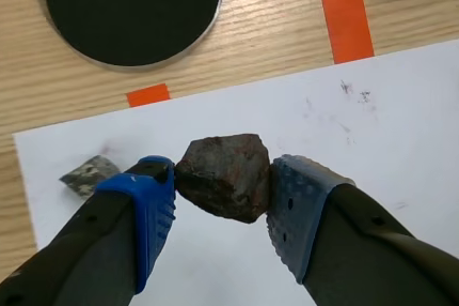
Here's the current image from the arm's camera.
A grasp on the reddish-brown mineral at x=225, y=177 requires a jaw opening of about 3 centimetres.
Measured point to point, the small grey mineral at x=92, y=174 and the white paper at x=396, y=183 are 15 centimetres apart.
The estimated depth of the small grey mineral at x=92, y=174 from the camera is 18 centimetres.
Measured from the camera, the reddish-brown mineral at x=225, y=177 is 13 centimetres away.
